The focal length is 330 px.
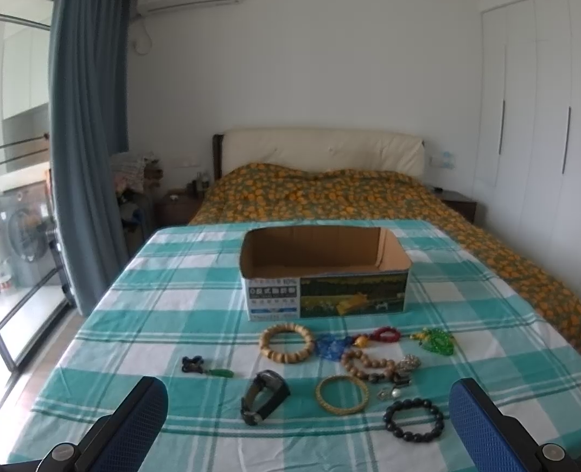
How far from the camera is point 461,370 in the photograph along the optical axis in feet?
1.330

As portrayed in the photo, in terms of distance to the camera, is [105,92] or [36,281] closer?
[36,281]

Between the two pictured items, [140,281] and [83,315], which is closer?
[140,281]

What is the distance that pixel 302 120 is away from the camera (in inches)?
105.24

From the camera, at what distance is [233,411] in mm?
359

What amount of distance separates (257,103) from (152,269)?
86.73 inches

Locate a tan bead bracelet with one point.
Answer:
(287, 340)

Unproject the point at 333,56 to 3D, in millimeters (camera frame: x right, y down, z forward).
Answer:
(336, -1513, 2497)

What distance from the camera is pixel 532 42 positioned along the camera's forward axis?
1.784 metres

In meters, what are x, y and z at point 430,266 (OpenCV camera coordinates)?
(0.326, 0.065, 0.733)

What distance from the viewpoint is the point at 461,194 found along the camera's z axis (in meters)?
2.871

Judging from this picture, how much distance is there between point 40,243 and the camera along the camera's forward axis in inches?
75.09

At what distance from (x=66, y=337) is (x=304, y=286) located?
183.8 cm

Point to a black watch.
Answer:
[265, 397]

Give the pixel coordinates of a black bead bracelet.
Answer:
(414,419)

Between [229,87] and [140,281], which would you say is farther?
[229,87]

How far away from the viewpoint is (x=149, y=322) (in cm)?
53.5

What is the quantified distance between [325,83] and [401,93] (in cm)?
66.2

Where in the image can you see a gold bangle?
[344,395]

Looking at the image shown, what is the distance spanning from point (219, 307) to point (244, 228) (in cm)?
43.3

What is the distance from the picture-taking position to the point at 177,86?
2511mm

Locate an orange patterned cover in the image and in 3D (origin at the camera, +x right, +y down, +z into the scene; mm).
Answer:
(364,192), at (534, -327, 2406)
